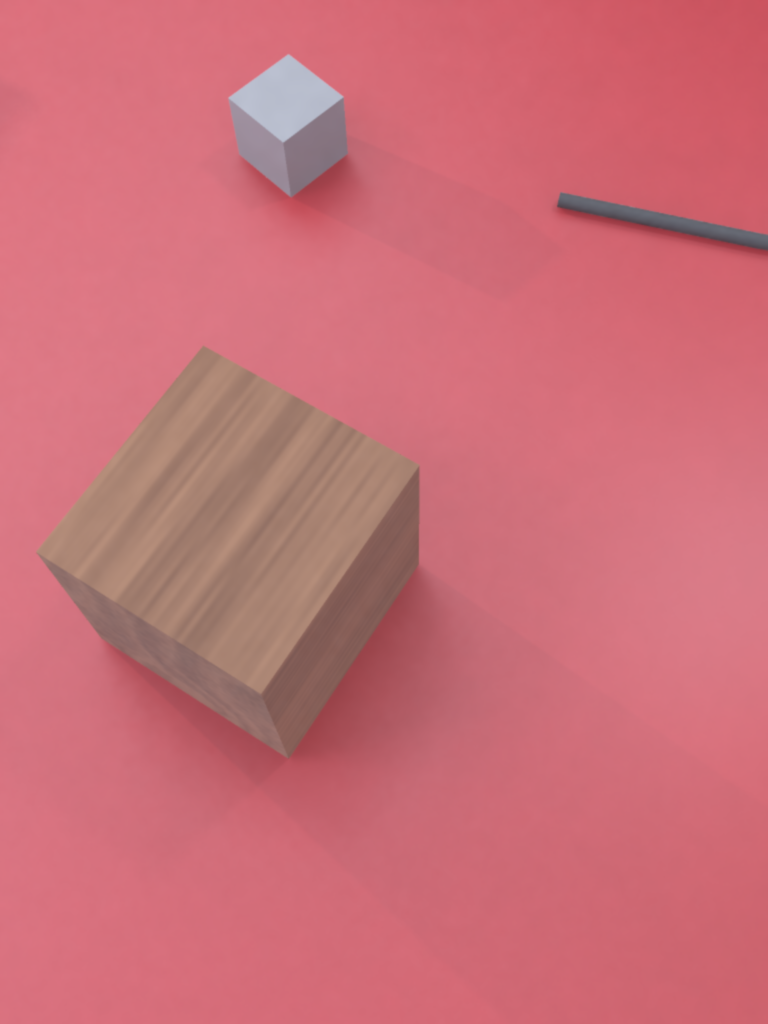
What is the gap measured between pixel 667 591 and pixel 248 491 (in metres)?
0.115

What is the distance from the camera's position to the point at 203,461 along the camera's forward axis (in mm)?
255

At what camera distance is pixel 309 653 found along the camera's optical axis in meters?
0.251

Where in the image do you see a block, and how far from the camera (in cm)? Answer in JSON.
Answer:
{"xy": [242, 547], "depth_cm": 24.7}

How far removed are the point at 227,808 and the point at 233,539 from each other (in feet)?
0.239

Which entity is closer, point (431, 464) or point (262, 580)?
point (262, 580)

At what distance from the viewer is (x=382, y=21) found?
0.385 meters

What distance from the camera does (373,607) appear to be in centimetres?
28.4

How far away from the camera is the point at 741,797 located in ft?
0.915

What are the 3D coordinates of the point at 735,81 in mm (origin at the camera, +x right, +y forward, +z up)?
(110, 371, 135)

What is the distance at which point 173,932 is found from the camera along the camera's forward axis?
0.269 metres

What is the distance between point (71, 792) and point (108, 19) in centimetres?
25.2

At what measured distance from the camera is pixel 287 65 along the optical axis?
1.136 feet

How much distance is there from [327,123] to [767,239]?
13.1 centimetres

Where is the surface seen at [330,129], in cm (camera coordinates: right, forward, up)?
(-1.6, 34.7, 11.2)

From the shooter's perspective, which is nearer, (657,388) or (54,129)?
(657,388)

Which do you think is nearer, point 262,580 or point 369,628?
point 262,580

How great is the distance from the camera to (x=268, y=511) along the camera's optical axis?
250 millimetres
